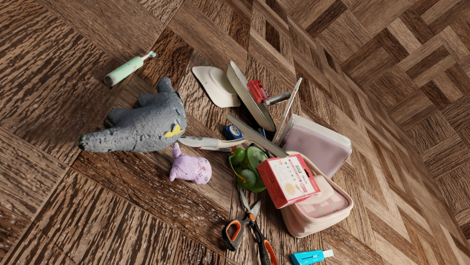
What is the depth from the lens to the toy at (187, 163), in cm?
71.7
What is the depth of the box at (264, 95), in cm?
109.4
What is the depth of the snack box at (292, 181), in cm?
82.0
